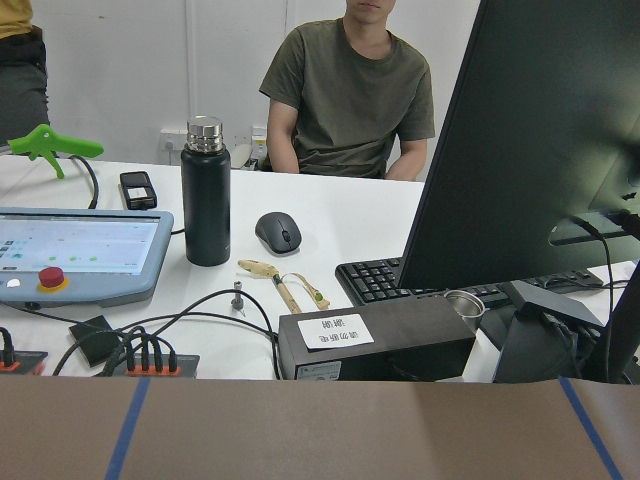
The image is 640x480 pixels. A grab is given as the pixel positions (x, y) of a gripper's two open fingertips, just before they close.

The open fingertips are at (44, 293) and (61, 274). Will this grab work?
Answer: Yes

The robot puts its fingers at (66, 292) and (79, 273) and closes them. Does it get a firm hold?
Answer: No

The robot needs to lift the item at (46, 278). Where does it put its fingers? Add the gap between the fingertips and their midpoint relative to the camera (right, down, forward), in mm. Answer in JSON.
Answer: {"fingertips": [[36, 283], [70, 285]], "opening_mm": 43, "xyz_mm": [-353, 60, 609]}

